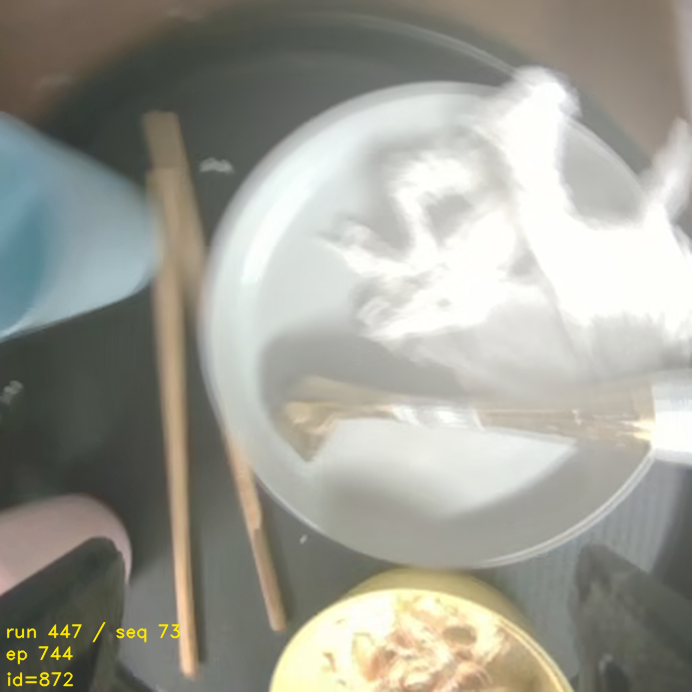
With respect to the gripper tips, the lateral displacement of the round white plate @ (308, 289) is 1.6 centimeters left.
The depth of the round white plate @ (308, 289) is 27.2 centimeters.
